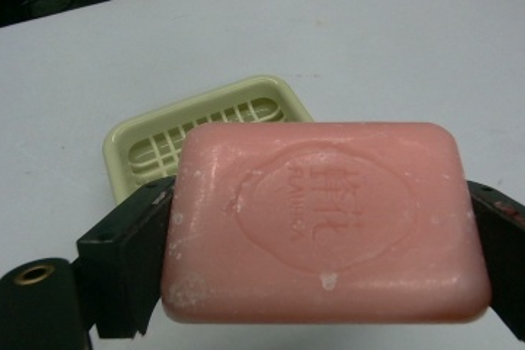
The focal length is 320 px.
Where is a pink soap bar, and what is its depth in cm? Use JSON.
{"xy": [323, 232], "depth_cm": 7.2}
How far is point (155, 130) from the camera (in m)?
0.200
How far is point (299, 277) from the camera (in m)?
0.068
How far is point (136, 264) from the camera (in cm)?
6.6
